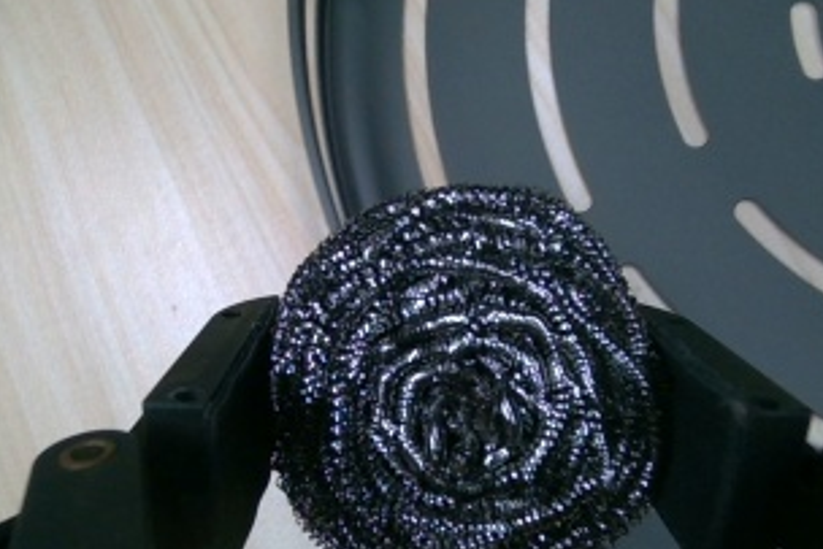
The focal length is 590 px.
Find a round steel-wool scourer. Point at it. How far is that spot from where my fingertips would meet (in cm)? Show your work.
Where the fingertips would meet: pixel (432, 328), depth ≈ 11.2 cm
Round steel-wool scourer: pixel (469, 409), depth ≈ 6.4 cm
Ahead = object depth − fingertip depth = 6.4 − 11.2 = -4.8 cm
Right of the fingertips ≈ 0.0 cm
Down from the fingertips ≈ 0.6 cm
Straight-line distance = √(ahead² + right² + down²) = √((-4.8)² + 0.0² + 0.6²) = 4.8 cm
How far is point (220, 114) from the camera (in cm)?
20.4
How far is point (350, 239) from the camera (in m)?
0.074
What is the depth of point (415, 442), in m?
0.064
